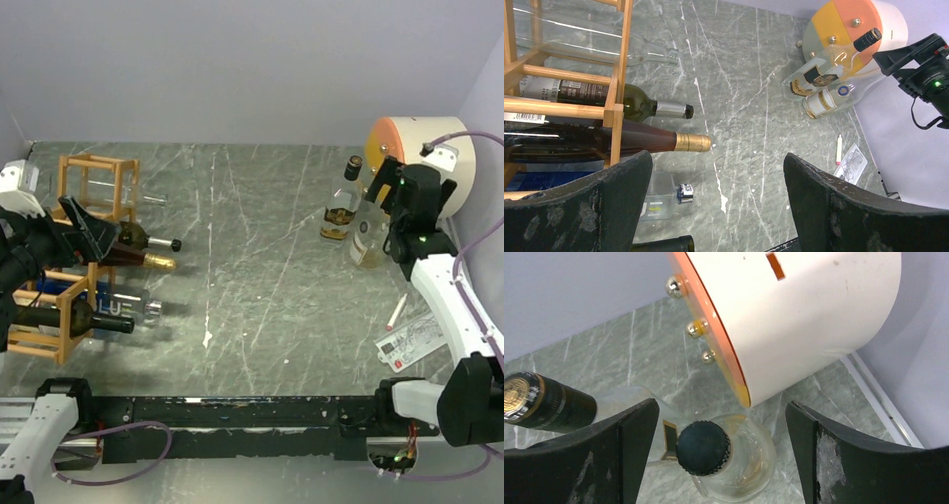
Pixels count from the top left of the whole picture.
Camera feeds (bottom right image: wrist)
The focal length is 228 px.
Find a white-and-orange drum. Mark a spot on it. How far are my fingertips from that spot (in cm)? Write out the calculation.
Where the fingertips would meet: at (721, 405), depth: about 14.9 cm
White-and-orange drum: at (798, 320), depth: about 18.3 cm
Forward = object depth - fingertip depth = 18.3 - 14.9 = 3.4 cm
Right of the fingertips: about 6.0 cm
Down from the fingertips: about -6.4 cm
Distance = sqrt(forward^2 + right^2 + down^2) = sqrt(3.4^2 + 6.0^2 + (-6.4)^2) = 9.4 cm
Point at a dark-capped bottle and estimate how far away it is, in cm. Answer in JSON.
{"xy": [703, 447], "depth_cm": 11.8}
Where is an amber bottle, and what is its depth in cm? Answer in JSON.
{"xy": [556, 404], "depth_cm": 12.6}
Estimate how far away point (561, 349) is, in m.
0.480
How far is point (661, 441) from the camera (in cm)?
21.0
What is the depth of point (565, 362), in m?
0.466
